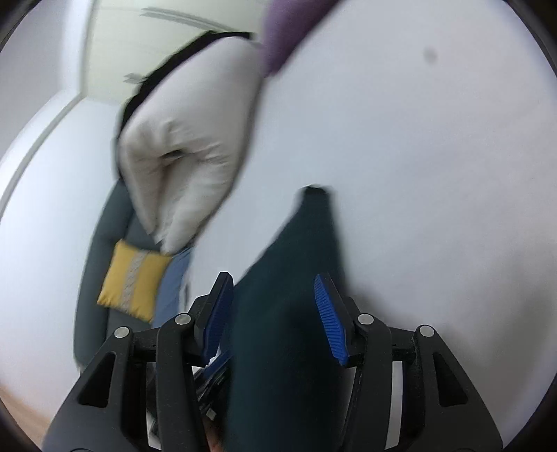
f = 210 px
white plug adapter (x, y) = white plug adapter not found
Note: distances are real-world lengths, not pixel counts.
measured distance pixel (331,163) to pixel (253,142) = 31.3 cm
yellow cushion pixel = (134,282)
